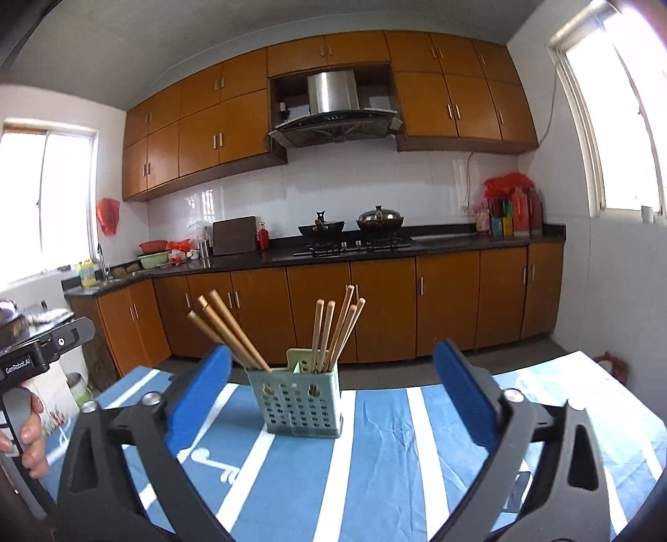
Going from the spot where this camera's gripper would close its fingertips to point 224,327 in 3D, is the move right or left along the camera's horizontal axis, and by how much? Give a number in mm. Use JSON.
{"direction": "left", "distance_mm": 134}

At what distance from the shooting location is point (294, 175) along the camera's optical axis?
6.490ft

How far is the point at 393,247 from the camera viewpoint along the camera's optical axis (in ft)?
5.023

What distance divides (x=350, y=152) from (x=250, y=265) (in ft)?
3.831

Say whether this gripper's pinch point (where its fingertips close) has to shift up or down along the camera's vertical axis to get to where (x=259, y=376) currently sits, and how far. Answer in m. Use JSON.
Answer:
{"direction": "down", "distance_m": 0.117}

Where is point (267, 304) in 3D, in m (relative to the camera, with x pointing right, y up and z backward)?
(-0.420, -0.214, -1.586)

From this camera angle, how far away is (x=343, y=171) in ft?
6.331

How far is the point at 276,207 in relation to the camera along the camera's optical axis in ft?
6.702

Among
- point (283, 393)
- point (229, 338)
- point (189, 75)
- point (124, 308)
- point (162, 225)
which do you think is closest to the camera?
point (229, 338)

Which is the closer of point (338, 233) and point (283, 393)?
point (283, 393)

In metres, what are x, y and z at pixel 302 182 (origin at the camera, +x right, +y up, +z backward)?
(-0.247, 0.709, -1.981)

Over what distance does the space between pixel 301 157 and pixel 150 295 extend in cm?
164.0

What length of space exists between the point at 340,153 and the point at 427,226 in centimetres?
90.4

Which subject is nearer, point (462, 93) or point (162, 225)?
point (462, 93)

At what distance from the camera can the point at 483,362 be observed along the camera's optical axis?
1.426 metres

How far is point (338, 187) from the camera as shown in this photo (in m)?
1.958

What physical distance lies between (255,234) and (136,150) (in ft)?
4.935

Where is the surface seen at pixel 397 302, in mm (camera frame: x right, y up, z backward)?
(381, -183, -1490)

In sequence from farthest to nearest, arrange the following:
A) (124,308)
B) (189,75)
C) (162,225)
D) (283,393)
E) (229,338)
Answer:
(162,225) > (189,75) > (124,308) > (283,393) > (229,338)

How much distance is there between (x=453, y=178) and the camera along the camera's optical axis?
183.1 cm

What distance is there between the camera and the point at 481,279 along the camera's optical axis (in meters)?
1.401

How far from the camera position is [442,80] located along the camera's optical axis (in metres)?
1.348

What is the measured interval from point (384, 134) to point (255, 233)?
130.3cm

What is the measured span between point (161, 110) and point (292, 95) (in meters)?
1.209

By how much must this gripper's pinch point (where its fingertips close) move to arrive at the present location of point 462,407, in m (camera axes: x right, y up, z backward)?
(0.050, -0.017, 0.047)

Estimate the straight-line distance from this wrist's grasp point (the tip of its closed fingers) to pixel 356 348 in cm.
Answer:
153.1

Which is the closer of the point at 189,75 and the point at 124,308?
the point at 124,308
